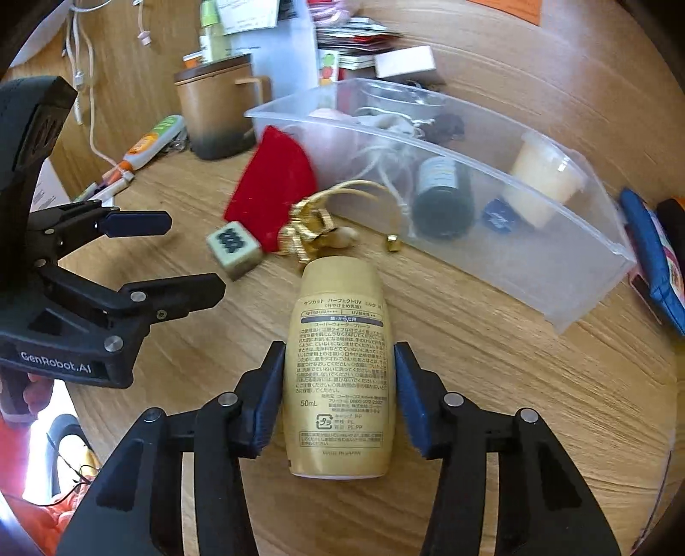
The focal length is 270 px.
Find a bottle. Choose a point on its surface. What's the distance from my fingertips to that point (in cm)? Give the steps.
Where the fingertips would meet: at (340, 358), depth ≈ 12.9 cm
Bottle: at (338, 383), depth ≈ 9.2 cm
Forward = object depth − fingertip depth = 9.2 − 12.9 = -3.7 cm
Right of the fingertips ≈ -0.1 cm
Down from the fingertips ≈ -0.1 cm
Straight-line distance = √(forward² + right² + down²) = √((-3.7)² + (-0.1)² + (-0.1)²) = 3.7 cm
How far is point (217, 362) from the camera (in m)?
0.12
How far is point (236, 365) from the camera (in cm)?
12.2
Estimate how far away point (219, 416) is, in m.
0.07
